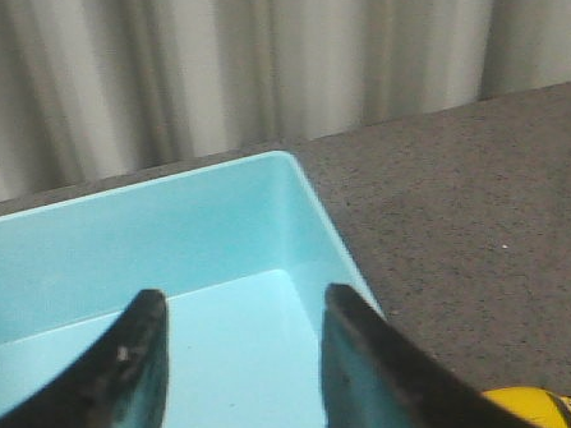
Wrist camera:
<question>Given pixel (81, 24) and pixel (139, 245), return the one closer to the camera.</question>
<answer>Pixel (139, 245).</answer>
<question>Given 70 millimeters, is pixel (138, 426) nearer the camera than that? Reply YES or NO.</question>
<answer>NO.</answer>
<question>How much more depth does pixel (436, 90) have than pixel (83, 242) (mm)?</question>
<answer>226 millimeters.</answer>
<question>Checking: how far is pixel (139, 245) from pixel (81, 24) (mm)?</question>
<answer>201 millimeters.</answer>
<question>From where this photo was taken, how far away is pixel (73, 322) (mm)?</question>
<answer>443 millimeters.</answer>
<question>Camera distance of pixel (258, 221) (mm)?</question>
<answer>440 millimeters.</answer>
